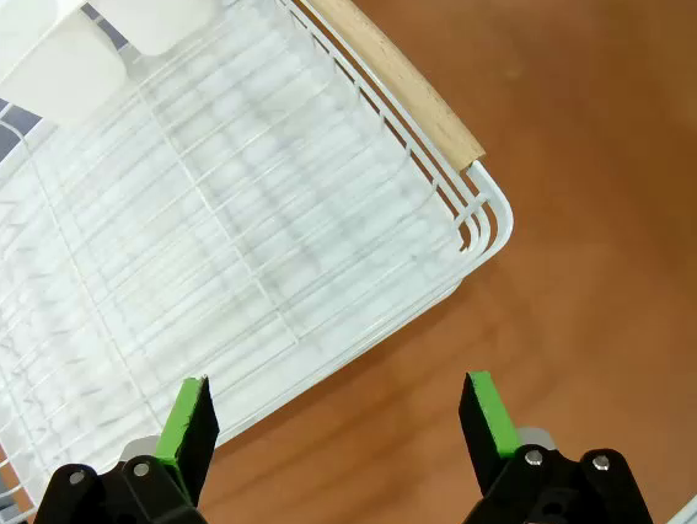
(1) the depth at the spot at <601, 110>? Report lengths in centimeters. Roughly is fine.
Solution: About 29 centimeters.
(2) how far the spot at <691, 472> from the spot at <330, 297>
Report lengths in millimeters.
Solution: About 332 millimeters.
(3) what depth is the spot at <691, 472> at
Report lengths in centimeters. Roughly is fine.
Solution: About 26 centimeters.
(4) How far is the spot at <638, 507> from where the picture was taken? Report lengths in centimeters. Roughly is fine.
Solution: About 7 centimeters.
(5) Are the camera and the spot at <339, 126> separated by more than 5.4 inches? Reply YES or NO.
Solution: YES.
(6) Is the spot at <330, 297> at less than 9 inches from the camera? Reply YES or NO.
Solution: NO.
